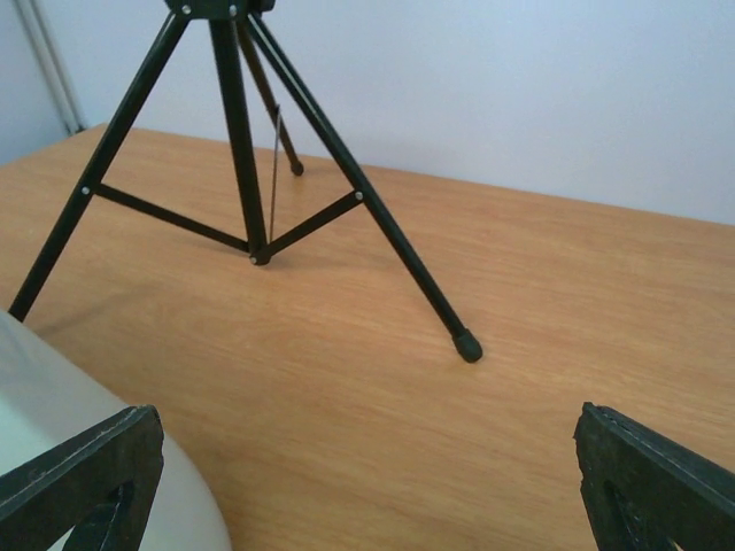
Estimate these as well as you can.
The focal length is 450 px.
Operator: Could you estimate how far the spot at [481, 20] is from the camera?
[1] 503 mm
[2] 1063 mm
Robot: 1
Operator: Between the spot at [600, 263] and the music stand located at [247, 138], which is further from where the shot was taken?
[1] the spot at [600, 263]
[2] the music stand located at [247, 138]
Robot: 1
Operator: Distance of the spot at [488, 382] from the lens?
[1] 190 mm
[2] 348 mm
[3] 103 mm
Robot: 2
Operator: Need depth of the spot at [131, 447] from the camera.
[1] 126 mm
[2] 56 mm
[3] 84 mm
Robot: 3
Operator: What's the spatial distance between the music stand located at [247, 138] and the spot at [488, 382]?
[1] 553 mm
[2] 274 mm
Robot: 2
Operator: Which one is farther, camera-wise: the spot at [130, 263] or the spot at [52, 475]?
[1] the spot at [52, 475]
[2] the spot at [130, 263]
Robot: 2
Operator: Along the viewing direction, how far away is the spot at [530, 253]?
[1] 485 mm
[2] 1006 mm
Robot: 1
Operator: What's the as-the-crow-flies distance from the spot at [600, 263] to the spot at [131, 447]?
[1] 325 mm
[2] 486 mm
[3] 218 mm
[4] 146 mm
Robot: 2
